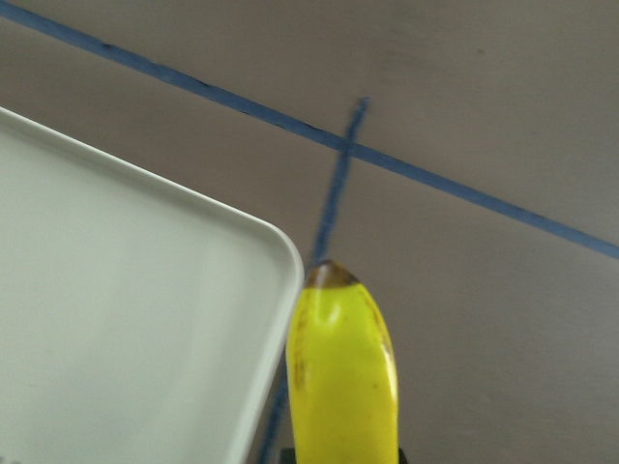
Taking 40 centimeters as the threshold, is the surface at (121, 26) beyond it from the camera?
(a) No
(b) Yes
a
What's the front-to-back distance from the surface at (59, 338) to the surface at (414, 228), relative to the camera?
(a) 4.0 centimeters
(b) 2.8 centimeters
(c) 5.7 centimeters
c
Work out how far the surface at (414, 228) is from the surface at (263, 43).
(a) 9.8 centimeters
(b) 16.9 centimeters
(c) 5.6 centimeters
b
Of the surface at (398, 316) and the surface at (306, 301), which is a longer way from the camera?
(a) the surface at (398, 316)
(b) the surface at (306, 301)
a
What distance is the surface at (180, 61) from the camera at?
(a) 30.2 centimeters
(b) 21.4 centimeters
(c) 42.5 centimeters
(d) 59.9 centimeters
a
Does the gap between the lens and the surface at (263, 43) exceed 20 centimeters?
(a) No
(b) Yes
b
